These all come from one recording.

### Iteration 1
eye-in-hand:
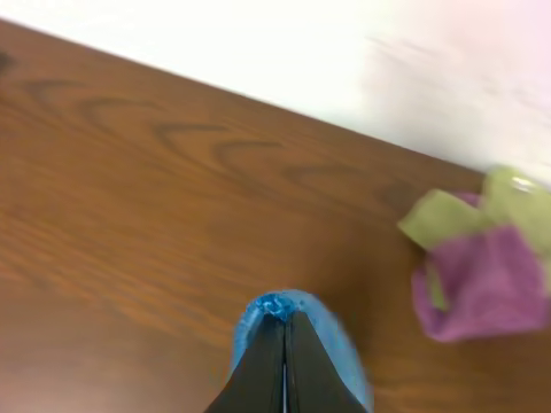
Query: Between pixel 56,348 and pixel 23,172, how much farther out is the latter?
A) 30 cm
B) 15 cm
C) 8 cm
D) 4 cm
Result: C) 8 cm
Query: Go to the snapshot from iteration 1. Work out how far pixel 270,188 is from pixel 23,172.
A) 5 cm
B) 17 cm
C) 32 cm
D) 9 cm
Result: C) 32 cm

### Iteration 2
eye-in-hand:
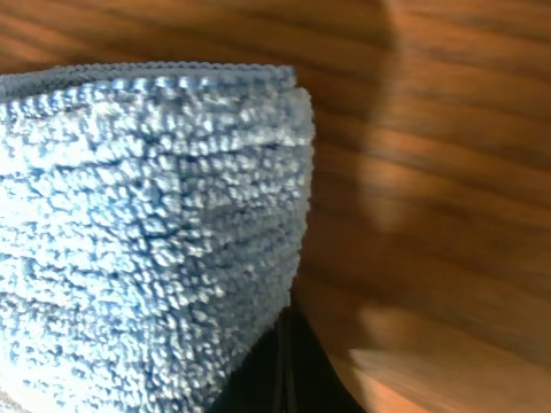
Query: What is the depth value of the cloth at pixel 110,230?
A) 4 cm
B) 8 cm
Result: B) 8 cm
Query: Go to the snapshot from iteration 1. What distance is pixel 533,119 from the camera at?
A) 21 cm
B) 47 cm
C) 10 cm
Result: B) 47 cm
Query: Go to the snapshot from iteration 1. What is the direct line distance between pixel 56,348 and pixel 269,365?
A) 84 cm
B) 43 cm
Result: B) 43 cm
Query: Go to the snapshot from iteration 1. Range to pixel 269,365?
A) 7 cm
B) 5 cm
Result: A) 7 cm
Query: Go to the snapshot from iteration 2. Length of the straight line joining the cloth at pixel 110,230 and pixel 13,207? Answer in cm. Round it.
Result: 3 cm.
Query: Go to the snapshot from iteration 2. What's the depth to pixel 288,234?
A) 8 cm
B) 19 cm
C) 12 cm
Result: A) 8 cm
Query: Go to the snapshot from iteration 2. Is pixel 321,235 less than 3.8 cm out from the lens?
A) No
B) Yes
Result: A) No
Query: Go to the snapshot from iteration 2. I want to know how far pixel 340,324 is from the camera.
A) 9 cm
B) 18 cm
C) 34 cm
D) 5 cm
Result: A) 9 cm
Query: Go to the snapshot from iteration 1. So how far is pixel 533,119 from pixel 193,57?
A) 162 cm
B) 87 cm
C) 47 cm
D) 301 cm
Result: C) 47 cm
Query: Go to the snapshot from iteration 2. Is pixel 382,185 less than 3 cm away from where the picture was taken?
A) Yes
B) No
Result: B) No
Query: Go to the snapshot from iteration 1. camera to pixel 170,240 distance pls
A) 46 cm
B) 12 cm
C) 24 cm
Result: A) 46 cm
